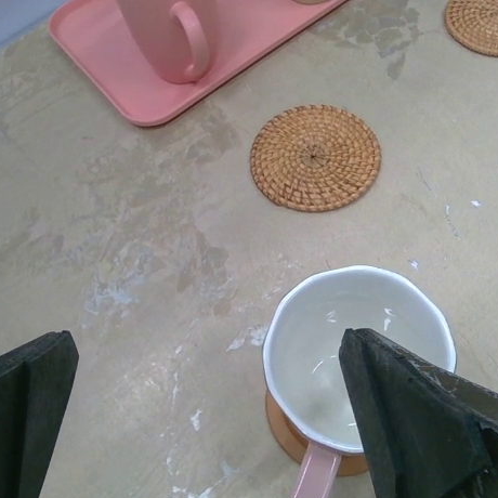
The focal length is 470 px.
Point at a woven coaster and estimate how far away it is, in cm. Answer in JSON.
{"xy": [314, 156], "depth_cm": 38.8}
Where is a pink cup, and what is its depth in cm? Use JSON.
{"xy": [171, 24], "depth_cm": 37.0}
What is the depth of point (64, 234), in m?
0.397
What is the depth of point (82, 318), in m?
0.362
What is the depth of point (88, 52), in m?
0.484
